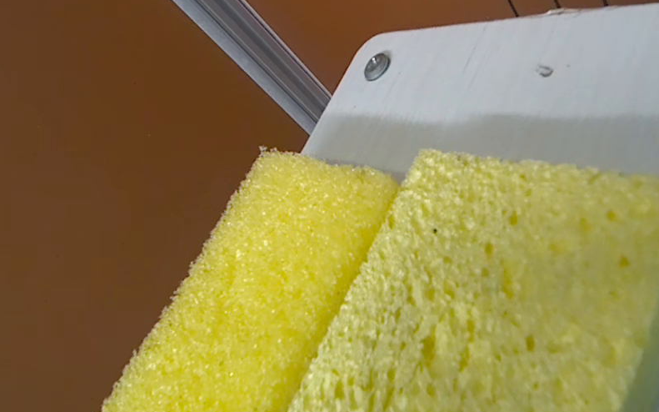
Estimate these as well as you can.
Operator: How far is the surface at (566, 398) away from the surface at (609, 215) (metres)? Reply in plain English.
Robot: Around 0.036 metres, point to point.
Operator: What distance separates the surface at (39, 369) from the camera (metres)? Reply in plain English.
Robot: Around 0.592 metres.
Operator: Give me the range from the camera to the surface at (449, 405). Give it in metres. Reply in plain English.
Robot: That's 0.114 metres.
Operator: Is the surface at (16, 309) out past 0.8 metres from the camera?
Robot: no
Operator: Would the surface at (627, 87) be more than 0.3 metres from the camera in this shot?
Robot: no
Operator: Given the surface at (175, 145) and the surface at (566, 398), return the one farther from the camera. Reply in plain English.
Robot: The surface at (175, 145) is the more distant one.
